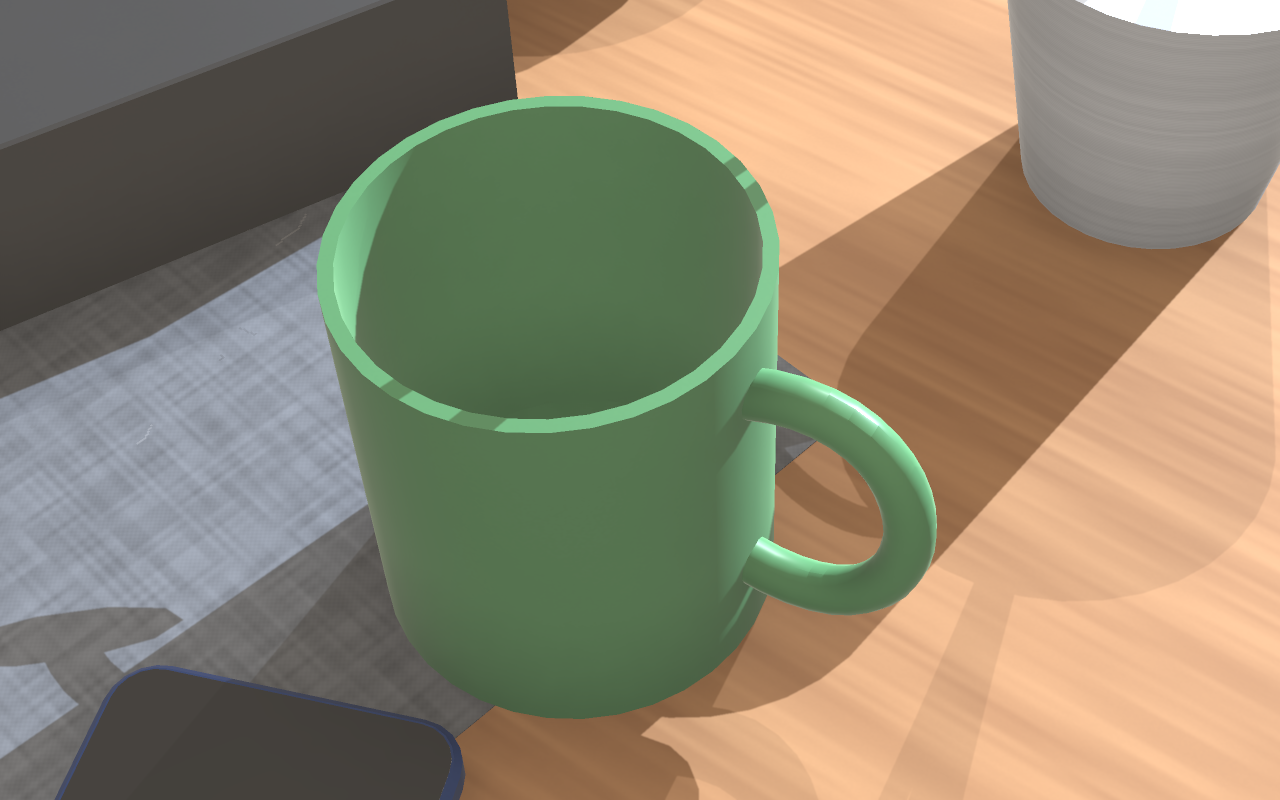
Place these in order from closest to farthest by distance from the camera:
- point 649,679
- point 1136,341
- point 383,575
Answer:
point 649,679 → point 383,575 → point 1136,341

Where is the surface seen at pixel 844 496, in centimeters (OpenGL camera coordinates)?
(4.5, -2.1, -44.4)

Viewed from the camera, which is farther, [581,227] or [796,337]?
[796,337]

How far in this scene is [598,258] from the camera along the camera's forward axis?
42.3 cm

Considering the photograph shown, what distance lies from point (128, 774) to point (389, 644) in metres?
0.059

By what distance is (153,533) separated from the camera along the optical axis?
17.52 inches

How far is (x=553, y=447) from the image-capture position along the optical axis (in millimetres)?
342

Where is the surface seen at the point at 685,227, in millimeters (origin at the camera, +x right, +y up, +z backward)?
(9, 34, -404)

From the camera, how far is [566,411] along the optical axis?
45.7cm

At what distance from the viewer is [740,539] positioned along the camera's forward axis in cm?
39.3

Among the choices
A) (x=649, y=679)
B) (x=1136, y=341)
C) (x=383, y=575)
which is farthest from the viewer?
(x=1136, y=341)

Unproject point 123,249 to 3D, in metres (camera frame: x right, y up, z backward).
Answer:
(-0.124, 0.036, -0.486)

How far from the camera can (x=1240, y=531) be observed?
0.434 m

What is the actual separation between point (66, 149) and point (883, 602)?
0.699ft

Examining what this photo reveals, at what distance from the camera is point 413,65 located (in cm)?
49.3

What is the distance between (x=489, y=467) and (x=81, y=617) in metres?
0.130

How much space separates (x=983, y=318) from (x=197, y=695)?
199 millimetres

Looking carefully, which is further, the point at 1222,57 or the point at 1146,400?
the point at 1146,400

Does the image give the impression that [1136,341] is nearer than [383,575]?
No

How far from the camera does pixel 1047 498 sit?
442 millimetres

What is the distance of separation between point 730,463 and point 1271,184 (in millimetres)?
202

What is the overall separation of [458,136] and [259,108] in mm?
105

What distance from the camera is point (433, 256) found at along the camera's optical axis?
0.408 m
